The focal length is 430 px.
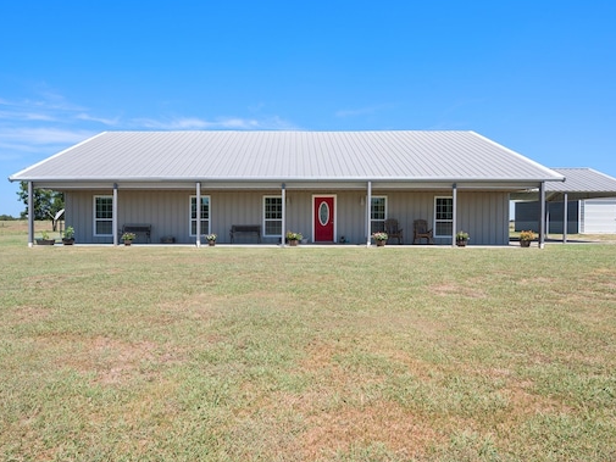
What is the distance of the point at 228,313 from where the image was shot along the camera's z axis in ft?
19.2

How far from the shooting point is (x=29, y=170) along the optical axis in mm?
17691

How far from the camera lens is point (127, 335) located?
4.87 m

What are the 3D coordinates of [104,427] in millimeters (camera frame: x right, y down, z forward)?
(-1369, 1320, 2924)

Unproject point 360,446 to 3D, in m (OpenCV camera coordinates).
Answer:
(0.33, 1.36, 2.71)

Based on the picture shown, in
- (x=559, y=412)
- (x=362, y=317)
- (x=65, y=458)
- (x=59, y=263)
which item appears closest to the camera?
(x=65, y=458)

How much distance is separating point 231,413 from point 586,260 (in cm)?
1233

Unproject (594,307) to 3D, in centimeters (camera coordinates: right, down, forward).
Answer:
(422, 113, 626)

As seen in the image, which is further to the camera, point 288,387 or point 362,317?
point 362,317

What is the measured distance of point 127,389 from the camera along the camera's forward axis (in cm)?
349

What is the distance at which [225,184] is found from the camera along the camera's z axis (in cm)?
1714

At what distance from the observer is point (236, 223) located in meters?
18.9

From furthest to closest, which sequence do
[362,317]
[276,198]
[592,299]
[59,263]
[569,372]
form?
1. [276,198]
2. [59,263]
3. [592,299]
4. [362,317]
5. [569,372]

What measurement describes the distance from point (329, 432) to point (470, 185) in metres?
15.6

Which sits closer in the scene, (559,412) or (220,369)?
(559,412)

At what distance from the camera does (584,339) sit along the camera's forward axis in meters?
4.76

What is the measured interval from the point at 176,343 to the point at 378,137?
19786 mm

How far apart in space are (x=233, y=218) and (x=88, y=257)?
6874 millimetres

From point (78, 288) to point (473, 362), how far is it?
6770 millimetres

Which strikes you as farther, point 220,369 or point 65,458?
point 220,369

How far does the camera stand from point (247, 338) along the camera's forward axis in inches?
188

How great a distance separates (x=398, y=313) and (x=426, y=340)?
117 cm

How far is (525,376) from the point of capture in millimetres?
3746
